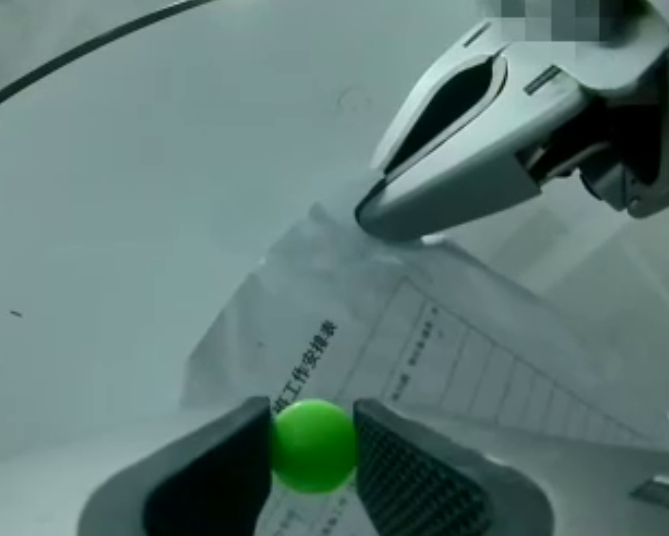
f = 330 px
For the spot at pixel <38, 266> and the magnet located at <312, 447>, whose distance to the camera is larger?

the spot at pixel <38, 266>

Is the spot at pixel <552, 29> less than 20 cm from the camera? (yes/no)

yes

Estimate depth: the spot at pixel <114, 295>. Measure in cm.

about 18.9 cm

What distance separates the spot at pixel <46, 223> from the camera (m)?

about 0.196 m

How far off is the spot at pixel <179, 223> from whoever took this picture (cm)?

about 21.3 cm

